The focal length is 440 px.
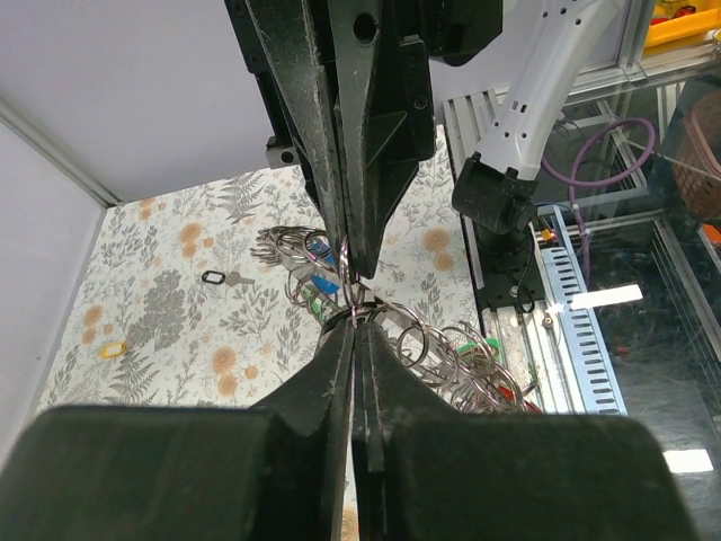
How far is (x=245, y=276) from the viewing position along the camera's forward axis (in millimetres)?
709

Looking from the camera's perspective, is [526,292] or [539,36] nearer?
[539,36]

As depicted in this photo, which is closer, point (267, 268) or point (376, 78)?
point (376, 78)

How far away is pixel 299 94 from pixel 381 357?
0.306 ft

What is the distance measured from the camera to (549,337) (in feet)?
1.72

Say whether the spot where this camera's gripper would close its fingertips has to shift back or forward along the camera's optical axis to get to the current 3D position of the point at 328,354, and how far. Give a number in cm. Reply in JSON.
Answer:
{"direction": "back", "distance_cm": 4.0}

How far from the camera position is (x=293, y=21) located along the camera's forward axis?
144 millimetres

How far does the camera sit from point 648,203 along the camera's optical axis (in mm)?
575

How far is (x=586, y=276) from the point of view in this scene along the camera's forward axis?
0.55 metres

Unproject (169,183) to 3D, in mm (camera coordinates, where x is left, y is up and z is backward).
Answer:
(410, 198, -924)

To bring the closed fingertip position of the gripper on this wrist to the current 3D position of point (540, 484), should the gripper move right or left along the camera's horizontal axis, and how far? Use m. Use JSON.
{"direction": "right", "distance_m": 0.016}

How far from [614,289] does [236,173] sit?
2.372 feet

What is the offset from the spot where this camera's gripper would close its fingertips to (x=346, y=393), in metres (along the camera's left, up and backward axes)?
(0.000, -0.005, 0.062)

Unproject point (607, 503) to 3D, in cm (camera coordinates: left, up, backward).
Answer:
(-1.7, -1.5, -3.0)

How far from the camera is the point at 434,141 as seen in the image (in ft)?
0.64

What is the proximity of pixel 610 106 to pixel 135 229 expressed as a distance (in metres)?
0.87

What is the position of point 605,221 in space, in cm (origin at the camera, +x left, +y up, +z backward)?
(-32.3, 7.3, -58.0)

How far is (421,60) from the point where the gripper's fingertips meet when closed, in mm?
111

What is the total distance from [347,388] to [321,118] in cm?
9.2

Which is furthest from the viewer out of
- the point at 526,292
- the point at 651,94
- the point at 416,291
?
the point at 651,94

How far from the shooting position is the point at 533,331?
0.53 meters

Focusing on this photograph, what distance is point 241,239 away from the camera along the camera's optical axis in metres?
0.76

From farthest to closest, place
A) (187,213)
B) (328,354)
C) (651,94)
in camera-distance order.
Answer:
(187,213)
(651,94)
(328,354)

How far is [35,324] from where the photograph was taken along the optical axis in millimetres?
755

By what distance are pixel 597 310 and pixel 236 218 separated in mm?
592

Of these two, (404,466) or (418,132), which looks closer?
(404,466)

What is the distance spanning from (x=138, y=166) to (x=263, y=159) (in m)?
0.26
